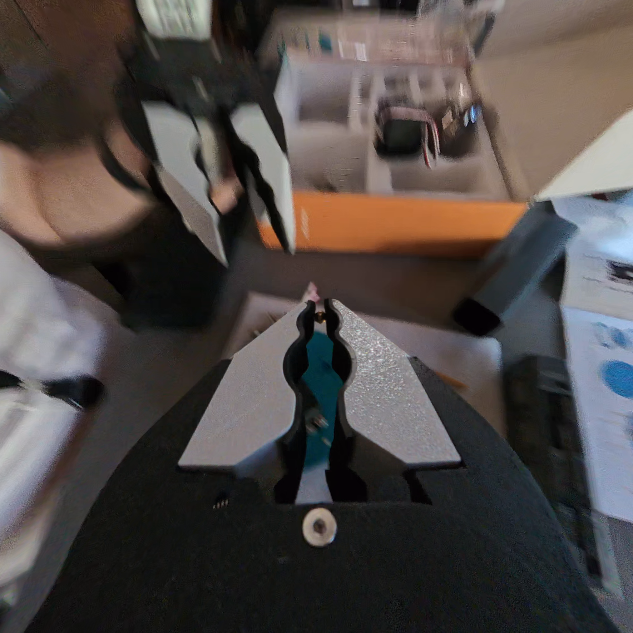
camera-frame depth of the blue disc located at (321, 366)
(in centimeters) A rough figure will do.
25 centimetres
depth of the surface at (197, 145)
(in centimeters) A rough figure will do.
18 centimetres
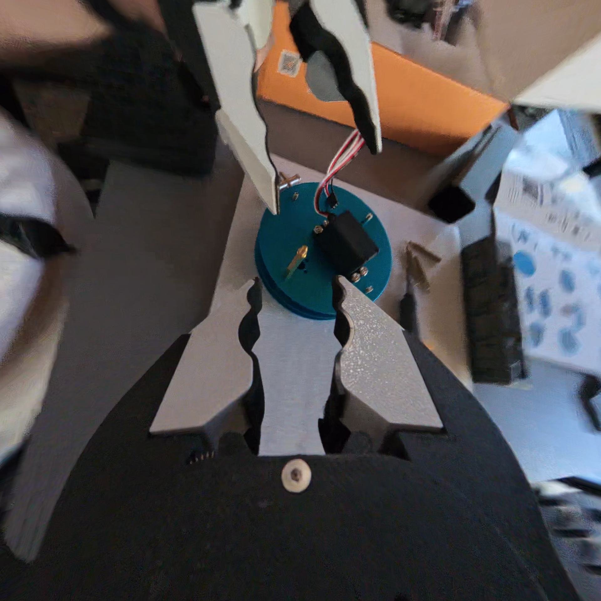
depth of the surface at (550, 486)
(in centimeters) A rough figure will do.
35 centimetres
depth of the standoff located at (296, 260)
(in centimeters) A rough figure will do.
17 centimetres
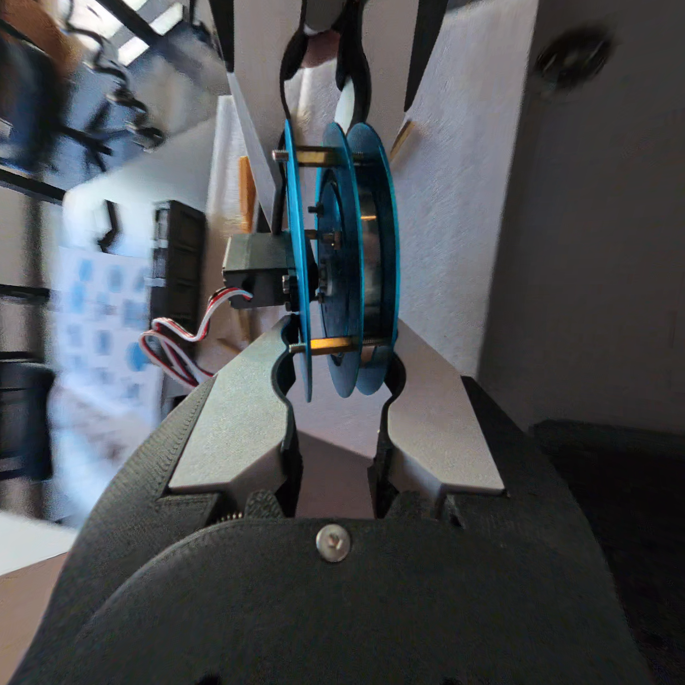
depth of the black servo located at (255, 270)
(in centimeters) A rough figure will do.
12 centimetres
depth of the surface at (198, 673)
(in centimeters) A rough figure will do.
4 centimetres
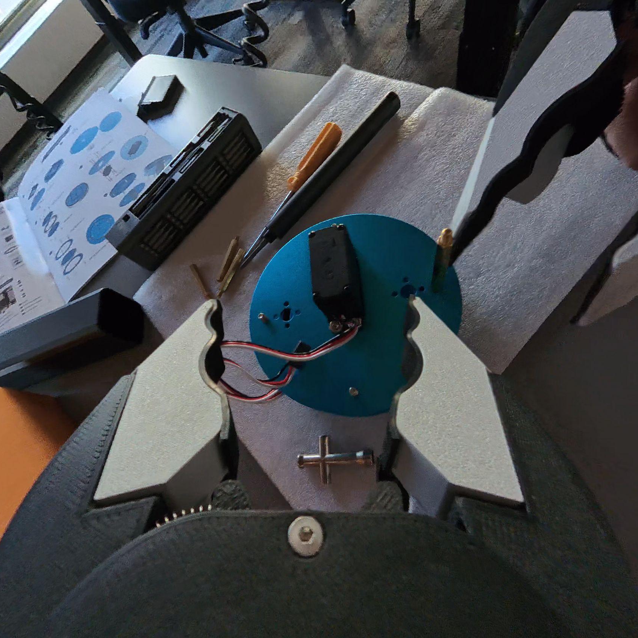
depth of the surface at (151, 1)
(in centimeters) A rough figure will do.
135 centimetres
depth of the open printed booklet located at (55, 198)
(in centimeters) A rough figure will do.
39 centimetres
